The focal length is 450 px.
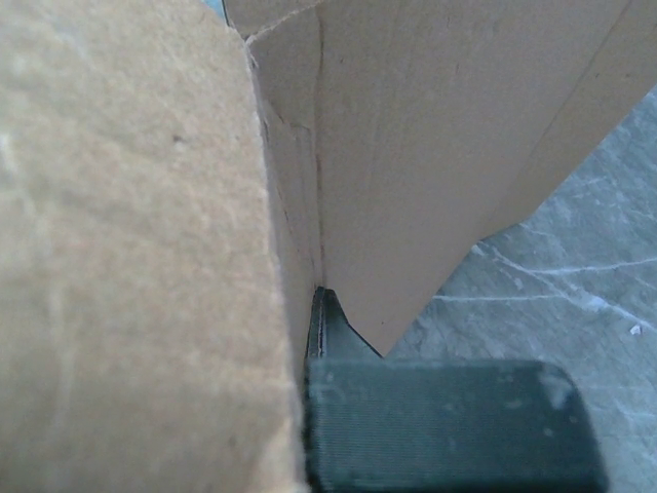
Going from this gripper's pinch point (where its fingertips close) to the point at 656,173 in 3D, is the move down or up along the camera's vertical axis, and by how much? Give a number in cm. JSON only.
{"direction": "up", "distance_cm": 7.9}

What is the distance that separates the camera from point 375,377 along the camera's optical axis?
33mm

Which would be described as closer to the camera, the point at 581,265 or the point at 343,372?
the point at 343,372

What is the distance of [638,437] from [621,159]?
220 mm

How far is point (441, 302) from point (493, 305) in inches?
1.50

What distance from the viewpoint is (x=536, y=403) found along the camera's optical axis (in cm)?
3.2

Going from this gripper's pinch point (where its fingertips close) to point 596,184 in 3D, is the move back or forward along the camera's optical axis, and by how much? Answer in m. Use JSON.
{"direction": "forward", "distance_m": 0.216}

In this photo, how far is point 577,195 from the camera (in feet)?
1.19

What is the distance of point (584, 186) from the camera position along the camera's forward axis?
36.6 cm

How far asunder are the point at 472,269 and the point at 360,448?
335 millimetres

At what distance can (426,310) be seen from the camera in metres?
0.34

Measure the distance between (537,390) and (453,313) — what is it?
31.4cm

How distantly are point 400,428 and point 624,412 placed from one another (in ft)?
1.14

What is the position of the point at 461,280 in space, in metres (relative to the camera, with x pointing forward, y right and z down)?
(0.344, 0.103, 0.027)

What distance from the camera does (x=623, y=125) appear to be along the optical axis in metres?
0.38

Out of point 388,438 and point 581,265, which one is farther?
point 581,265

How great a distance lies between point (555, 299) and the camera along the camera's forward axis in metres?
0.33

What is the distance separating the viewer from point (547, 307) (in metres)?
0.33

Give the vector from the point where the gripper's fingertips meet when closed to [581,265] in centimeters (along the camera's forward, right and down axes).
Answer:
(19.1, 20.0, -0.3)

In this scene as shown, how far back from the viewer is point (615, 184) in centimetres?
36.3

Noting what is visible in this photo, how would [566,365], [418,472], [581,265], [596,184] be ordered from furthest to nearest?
[596,184]
[581,265]
[566,365]
[418,472]

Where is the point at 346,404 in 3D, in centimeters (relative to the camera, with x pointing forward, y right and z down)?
(3.2, 0.1, 1.1)

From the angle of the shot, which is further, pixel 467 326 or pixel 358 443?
pixel 467 326

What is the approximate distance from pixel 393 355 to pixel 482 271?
0.10 m

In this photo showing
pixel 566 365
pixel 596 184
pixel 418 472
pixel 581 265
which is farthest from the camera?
pixel 596 184

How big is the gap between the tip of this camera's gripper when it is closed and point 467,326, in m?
0.21

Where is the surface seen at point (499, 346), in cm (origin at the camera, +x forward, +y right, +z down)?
(32.3, 12.5, 7.3)
